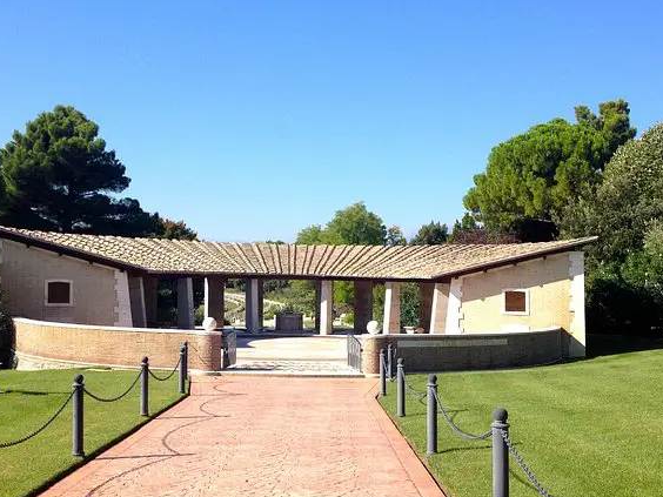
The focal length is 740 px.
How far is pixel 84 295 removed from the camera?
2610 cm

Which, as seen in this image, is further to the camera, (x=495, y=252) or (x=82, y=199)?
(x=82, y=199)

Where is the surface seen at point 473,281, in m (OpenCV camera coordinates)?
(5.05, 1.17, 26.33)

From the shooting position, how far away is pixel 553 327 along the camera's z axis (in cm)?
2566

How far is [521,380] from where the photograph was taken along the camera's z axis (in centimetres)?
1794

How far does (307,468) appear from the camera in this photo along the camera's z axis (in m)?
9.53

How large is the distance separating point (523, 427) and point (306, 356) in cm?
1351

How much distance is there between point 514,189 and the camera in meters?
52.3

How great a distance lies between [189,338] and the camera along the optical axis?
20.2m

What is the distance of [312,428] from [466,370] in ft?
31.0

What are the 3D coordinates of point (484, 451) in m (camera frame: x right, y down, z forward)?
(2.06, 2.73, 9.98)

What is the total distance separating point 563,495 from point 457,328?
18.9 meters

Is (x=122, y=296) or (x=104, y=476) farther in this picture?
(x=122, y=296)

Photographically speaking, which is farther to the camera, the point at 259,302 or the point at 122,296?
the point at 259,302

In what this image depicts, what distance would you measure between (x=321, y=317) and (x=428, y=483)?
23537 mm

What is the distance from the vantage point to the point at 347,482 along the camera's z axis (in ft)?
28.9

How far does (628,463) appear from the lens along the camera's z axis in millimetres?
8867

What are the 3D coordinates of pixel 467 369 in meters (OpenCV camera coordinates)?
(3.87, 3.45, 21.12)

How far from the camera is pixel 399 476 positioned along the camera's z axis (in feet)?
29.8

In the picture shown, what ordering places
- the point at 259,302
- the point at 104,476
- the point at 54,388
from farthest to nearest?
the point at 259,302 > the point at 54,388 > the point at 104,476

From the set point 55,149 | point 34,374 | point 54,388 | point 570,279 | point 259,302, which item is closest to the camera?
point 54,388

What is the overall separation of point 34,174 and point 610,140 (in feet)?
146

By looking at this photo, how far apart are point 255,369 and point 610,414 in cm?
1098
